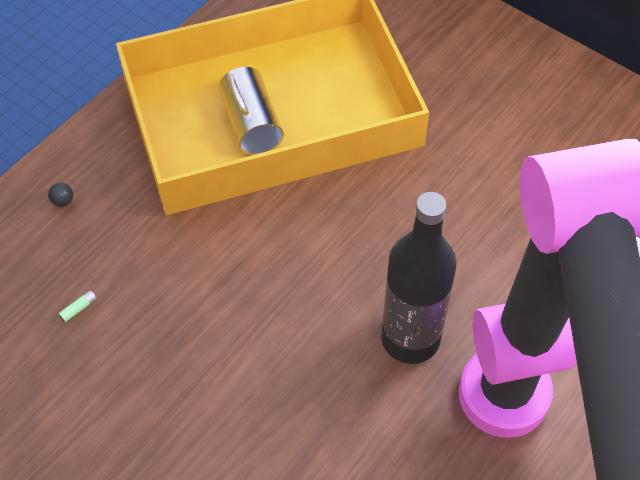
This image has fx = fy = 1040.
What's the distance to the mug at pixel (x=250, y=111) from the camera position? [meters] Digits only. 1.44
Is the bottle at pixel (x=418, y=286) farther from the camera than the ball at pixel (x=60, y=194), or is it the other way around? ball
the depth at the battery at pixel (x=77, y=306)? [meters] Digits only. 1.34
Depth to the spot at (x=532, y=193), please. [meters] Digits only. 0.89
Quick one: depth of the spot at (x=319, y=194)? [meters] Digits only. 1.44
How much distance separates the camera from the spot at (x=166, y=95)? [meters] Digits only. 1.54
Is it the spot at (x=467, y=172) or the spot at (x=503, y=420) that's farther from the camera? spot at (x=467, y=172)
